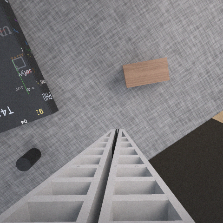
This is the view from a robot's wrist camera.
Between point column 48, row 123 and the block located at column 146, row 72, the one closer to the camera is the block located at column 146, row 72.
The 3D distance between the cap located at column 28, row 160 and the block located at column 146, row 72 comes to 18.8 cm.
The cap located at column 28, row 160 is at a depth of 23.9 cm.
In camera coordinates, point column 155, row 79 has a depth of 20.6 cm.
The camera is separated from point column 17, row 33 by 22.2 cm.
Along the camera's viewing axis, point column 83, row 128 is 26.0 cm out.
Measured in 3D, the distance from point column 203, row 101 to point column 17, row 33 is 25.9 cm.
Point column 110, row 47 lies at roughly 23.5 cm from the camera.
